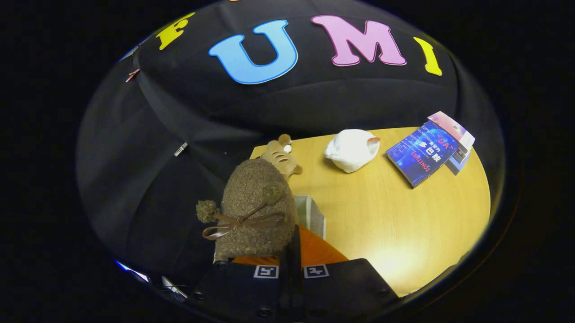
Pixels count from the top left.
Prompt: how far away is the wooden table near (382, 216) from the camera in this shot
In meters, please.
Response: Approximately 0.337 m.

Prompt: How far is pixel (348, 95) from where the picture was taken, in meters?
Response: Maybe 0.510 m.

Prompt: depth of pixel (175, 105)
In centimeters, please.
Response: Around 56.9 cm.

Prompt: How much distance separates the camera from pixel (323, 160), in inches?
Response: Approximately 21.9 in.

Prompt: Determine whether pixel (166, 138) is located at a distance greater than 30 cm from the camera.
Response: Yes.

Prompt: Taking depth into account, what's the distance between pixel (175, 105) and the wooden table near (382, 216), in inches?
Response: approx 43.3 in

